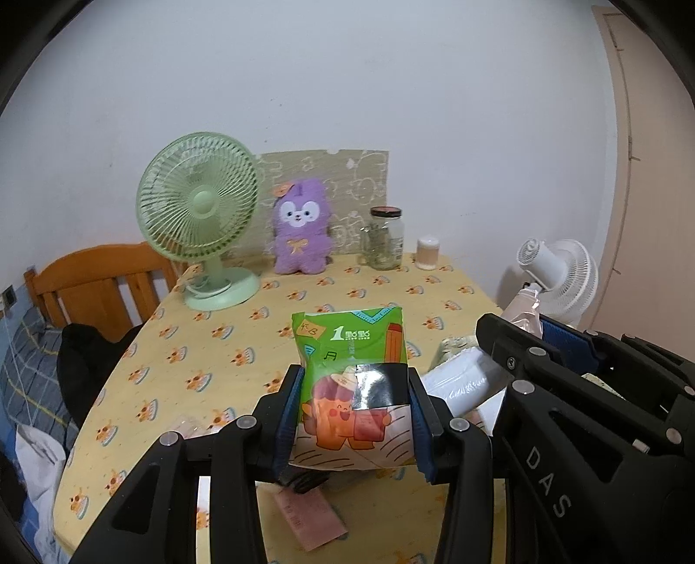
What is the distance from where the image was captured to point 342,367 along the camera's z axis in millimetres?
100

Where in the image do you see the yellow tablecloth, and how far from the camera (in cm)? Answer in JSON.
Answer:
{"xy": [243, 347], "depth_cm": 37.8}

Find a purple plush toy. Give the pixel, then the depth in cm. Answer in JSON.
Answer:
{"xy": [301, 228], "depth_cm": 56.2}

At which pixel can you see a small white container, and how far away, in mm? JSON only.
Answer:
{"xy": [428, 252], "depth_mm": 612}

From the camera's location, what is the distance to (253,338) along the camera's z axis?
1.306ft

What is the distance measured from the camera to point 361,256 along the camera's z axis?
700 millimetres

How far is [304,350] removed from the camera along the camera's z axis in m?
0.10

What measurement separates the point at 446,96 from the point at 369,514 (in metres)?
0.84

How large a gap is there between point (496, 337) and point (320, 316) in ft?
0.27

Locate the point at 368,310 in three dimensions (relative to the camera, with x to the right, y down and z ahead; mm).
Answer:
(8, 3, 117)

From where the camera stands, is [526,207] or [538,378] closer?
[538,378]

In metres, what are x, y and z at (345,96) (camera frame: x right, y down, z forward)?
(-0.011, -0.501, 0.503)

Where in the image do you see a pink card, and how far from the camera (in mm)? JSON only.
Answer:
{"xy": [311, 516], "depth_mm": 168}

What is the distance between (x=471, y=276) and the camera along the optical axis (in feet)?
2.62

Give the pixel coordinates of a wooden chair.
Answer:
(100, 286)

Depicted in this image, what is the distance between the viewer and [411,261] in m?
0.68

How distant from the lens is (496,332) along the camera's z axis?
110mm

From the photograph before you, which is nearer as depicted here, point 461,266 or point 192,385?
point 192,385

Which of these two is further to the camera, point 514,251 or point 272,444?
point 514,251

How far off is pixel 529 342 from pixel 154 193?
0.46 metres

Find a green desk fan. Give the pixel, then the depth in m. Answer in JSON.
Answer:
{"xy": [200, 217], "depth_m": 0.346}

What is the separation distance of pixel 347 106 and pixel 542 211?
0.72 metres

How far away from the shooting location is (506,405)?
0.06m
